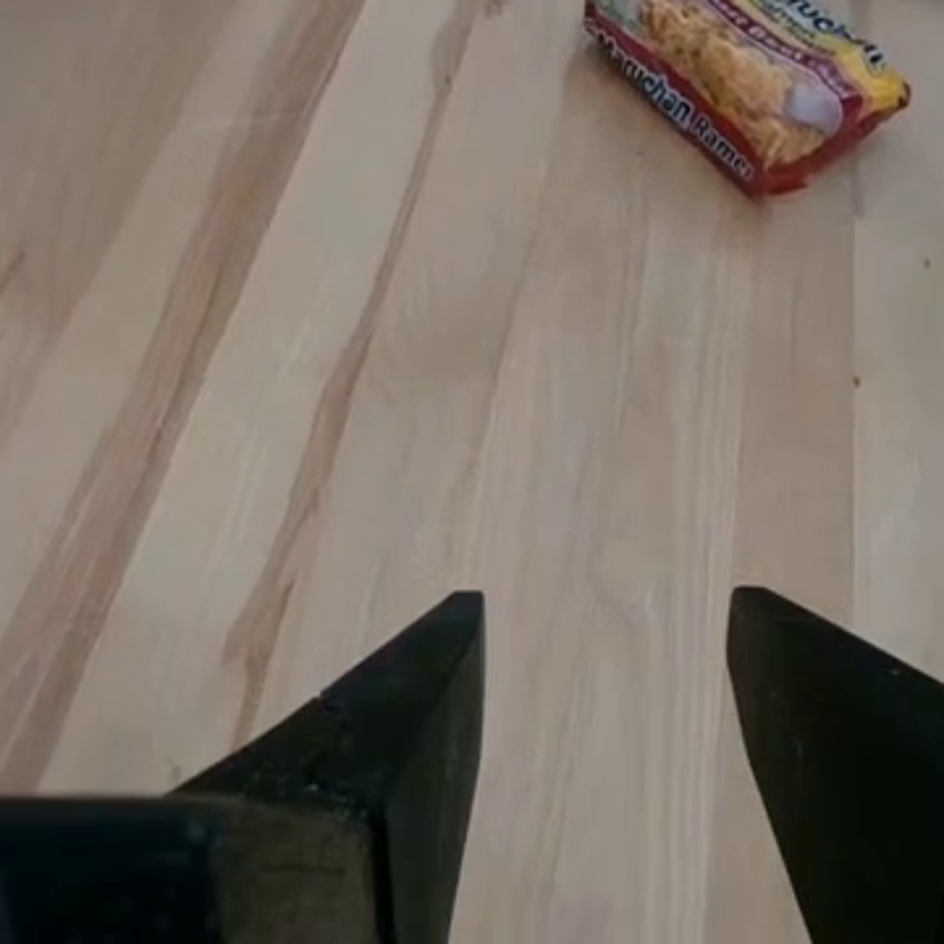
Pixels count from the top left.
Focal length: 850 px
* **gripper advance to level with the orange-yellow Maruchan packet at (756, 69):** 28cm
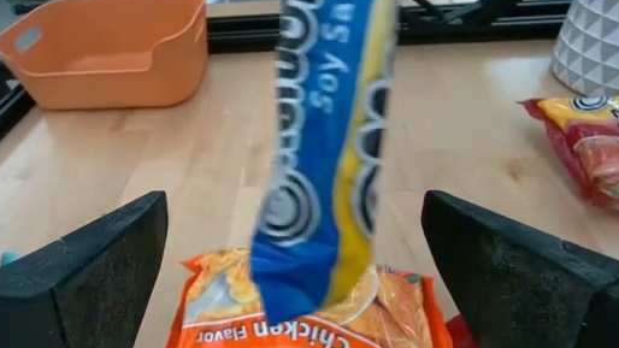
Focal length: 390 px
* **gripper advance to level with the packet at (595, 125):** 16cm
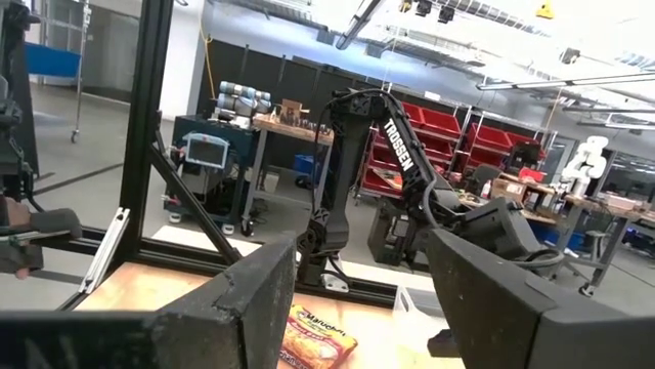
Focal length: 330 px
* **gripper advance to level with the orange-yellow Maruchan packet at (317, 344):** 28cm
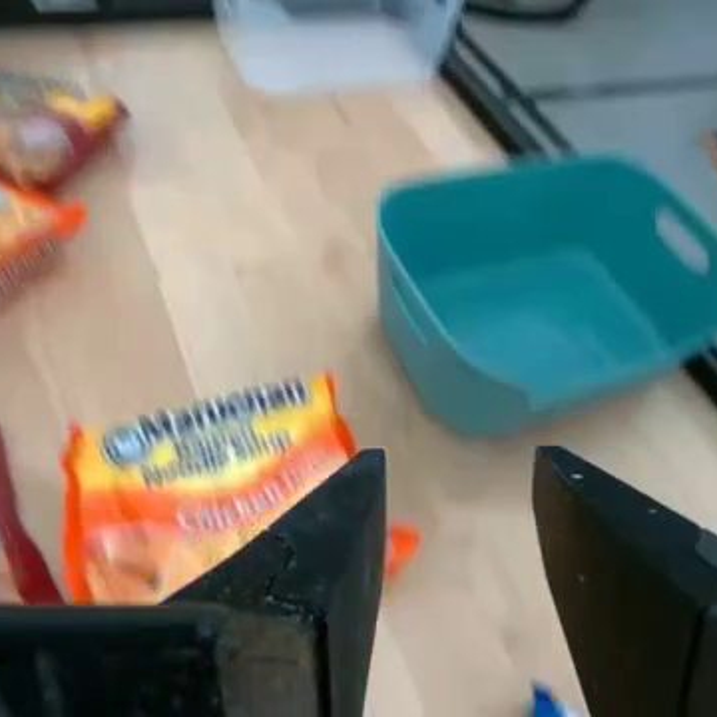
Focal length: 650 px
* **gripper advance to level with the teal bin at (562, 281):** 35cm
